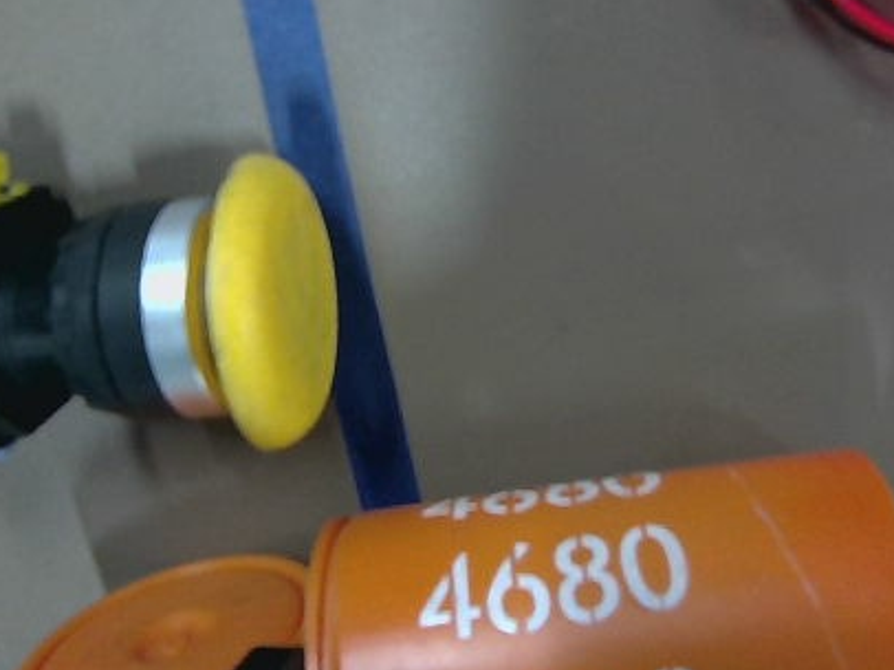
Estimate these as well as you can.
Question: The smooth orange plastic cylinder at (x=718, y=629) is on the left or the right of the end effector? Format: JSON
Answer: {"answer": "right"}

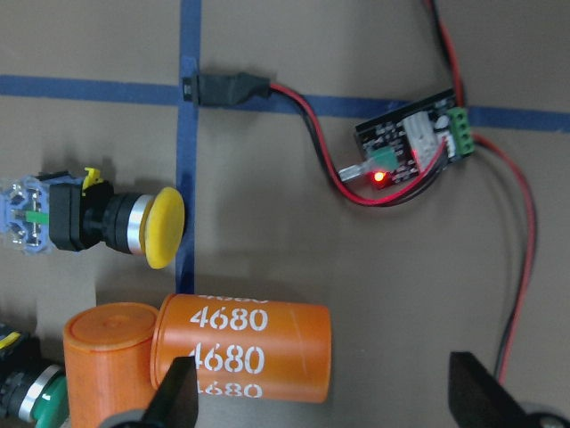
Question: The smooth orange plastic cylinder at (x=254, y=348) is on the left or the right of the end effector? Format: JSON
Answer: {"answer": "left"}

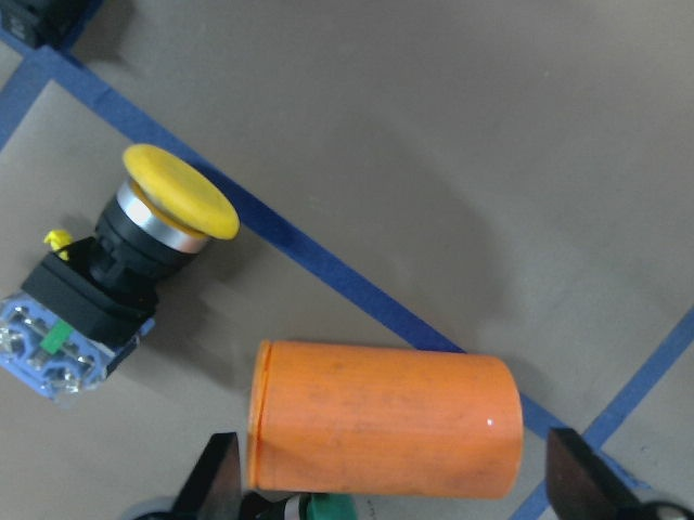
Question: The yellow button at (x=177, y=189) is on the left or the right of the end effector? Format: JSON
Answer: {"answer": "left"}

